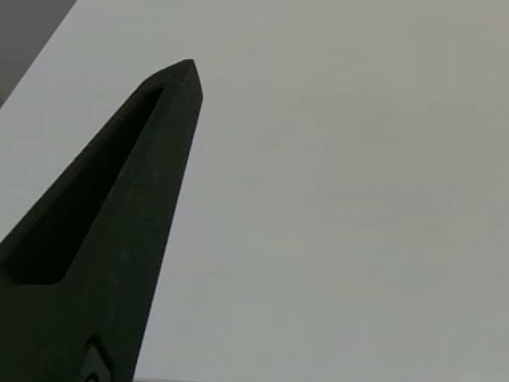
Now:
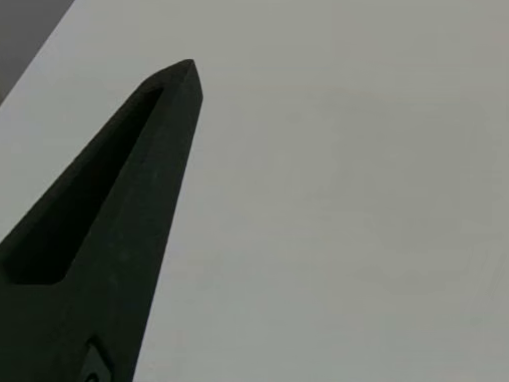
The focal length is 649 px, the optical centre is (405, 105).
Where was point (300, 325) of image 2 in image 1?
[300, 323]
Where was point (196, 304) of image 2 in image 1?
[197, 302]
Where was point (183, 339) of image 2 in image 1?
[184, 337]
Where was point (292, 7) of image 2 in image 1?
[292, 8]
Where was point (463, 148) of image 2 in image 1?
[462, 148]
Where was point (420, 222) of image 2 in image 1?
[419, 221]
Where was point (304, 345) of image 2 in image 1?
[304, 343]
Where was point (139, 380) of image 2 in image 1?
[140, 377]
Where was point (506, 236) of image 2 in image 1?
[505, 234]
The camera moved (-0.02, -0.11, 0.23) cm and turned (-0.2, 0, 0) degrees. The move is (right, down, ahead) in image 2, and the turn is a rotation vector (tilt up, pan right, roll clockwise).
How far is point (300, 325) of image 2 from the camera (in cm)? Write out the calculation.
Match in image 1: (300, 323)
Lens distortion: small
Without the rotation = (300, 323) rotated by (0.2, 0, 0) degrees = (300, 320)
Disparity in y = 320 - 325 = -5 px, too small to triangulate
Depth ≈ 28.8 cm
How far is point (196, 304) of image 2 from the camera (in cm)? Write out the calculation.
Match in image 1: (197, 302)
Lens distortion: small
Without the rotation = (197, 302) rotated by (0.2, 0, 0) degrees = (197, 300)
Disparity in y = 300 - 304 = -4 px, too small to triangulate
Depth ≈ 29.3 cm
